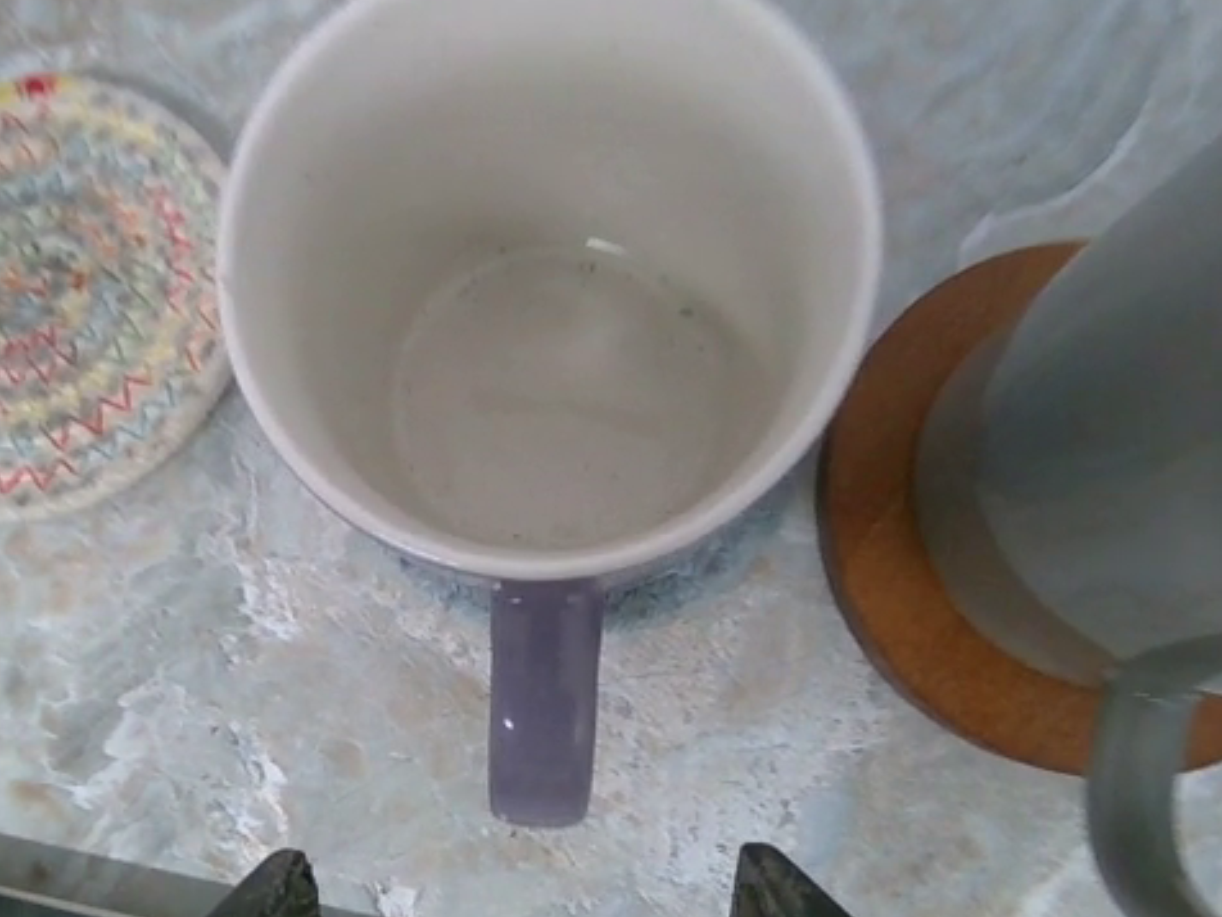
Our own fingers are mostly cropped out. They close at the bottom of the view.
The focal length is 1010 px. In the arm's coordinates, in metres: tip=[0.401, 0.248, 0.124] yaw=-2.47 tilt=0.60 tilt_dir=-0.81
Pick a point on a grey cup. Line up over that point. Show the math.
Grey cup: pixel (1187, 432)
Where the gripper would land: (545, 828)
Error right in the picture ~ 0.073 m
Error up in the picture ~ 0.047 m
Picture right, in the arm's axes = (cos(yaw), sin(yaw)) = (cos(-2.47), sin(-2.47)) = (-0.783, -0.622)
Picture up, in the arm's axes = (-sin(yaw), cos(yaw)) = (0.622, -0.783)
Move = error right * picture right + error up * picture up = 0.073 * (-0.783, -0.622) + 0.047 * (0.622, -0.783) = (-0.028, -0.082) m
Target = tip + move = (0.401, 0.248) + (-0.028, -0.082) = (0.373, 0.166) m
Distance to move = sqrt((-0.028)**2 + (-0.082)**2) = 0.087 m
Already lined up (within 0.02 m)? 0.087 >= 0.02, so no
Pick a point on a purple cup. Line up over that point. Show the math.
Purple cup: pixel (550, 253)
Where the gripper would land: (545, 828)
Error right in the picture ~ 0.000 m
Error up in the picture ~ 0.112 m
Picture right, in the arm's axes = (cos(yaw), sin(yaw)) = (cos(-2.47), sin(-2.47)) = (-0.783, -0.622)
Picture up, in the arm's axes = (-sin(yaw), cos(yaw)) = (0.622, -0.783)
Move = error right * picture right + error up * picture up = 0.000 * (-0.783, -0.622) + 0.112 * (0.622, -0.783) = (0.070, -0.088) m
Target = tip + move = (0.401, 0.248) + (0.070, -0.088) = (0.471, 0.160) m
Distance to move = sqrt(0.070**2 + (-0.088)**2) = 0.112 m
Already lined up (within 0.02 m)? 0.112 >= 0.02, so no
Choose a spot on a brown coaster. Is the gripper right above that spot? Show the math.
Brown coaster: pixel (930, 602)
Where the gripper would land: (545, 828)
Error right in the picture ~ 0.075 m
Error up in the picture ~ 0.035 m
Picture right, in the arm's axes = (cos(yaw), sin(yaw)) = (cos(-2.47), sin(-2.47)) = (-0.783, -0.622)
Picture up, in the arm's axes = (-sin(yaw), cos(yaw)) = (0.622, -0.783)
Move = error right * picture right + error up * picture up = 0.075 * (-0.783, -0.622) + 0.035 * (0.622, -0.783) = (-0.037, -0.074) m
Target = tip + move = (0.401, 0.248) + (-0.037, -0.074) = (0.364, 0.174) m
Distance to move = sqrt((-0.037)**2 + (-0.074)**2) = 0.083 m
Lined up (within 0.02 m)? 0.083 >= 0.02, so no
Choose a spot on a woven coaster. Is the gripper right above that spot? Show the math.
Woven coaster: pixel (19, 294)
Where the gripper would land: (545, 828)
Error right in the picture ~ -0.120 m
Error up in the picture ~ 0.108 m
Picture right, in the arm's axes = (cos(yaw), sin(yaw)) = (cos(-2.47), sin(-2.47)) = (-0.783, -0.622)
Picture up, in the arm's axes = (-sin(yaw), cos(yaw)) = (0.622, -0.783)
Move = error right * picture right + error up * picture up = -0.120 * (-0.783, -0.622) + 0.108 * (0.622, -0.783) = (0.161, -0.010) m
Target = tip + move = (0.401, 0.248) + (0.161, -0.010) = (0.562, 0.238) m
Distance to move = sqrt(0.161**2 + (-0.010)**2) = 0.161 m
Lined up (within 0.02 m)? 0.161 >= 0.02, so no
